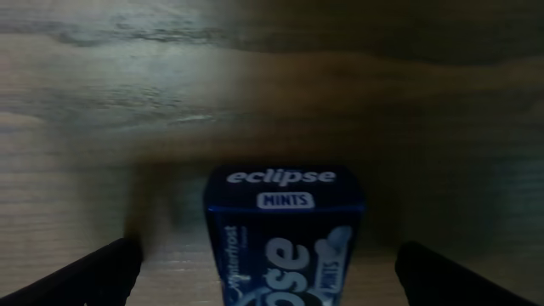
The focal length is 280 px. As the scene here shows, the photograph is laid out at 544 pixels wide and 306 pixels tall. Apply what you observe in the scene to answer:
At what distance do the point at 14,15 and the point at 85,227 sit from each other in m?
0.060

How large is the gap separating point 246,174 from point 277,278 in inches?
1.12

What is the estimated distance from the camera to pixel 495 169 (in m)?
0.087

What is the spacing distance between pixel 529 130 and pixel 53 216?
5.80 inches

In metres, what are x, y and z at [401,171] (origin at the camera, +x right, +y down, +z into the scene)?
(0.041, 0.005, 0.086)

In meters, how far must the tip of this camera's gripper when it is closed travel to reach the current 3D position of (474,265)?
0.077

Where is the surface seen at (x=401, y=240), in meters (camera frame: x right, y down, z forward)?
(0.046, 0.030, 0.097)

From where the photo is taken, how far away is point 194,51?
68 mm

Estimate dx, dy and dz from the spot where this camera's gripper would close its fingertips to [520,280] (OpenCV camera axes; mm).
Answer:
(97, 18, 8)

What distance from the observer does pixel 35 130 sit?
7.4 cm

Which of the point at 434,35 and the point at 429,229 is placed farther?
the point at 429,229

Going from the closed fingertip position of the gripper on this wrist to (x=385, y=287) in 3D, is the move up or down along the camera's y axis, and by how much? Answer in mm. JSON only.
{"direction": "down", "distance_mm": 19}

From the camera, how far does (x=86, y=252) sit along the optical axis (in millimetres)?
94

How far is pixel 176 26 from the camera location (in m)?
0.066

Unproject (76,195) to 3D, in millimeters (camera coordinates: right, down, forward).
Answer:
(-58, 12, 83)

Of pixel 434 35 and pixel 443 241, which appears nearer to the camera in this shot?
pixel 434 35

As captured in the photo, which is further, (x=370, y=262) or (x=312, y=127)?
(x=370, y=262)

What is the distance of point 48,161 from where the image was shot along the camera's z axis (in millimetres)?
78

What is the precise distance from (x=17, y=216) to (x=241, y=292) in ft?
0.240

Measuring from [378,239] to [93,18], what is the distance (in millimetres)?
105

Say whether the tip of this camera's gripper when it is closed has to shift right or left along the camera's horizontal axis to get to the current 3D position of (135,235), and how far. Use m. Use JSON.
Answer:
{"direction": "left", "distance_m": 0.046}

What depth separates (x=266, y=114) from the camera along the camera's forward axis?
0.076 meters

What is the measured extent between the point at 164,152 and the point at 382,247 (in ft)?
0.261

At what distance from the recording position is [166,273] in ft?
0.318

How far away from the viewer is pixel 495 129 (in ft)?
0.269
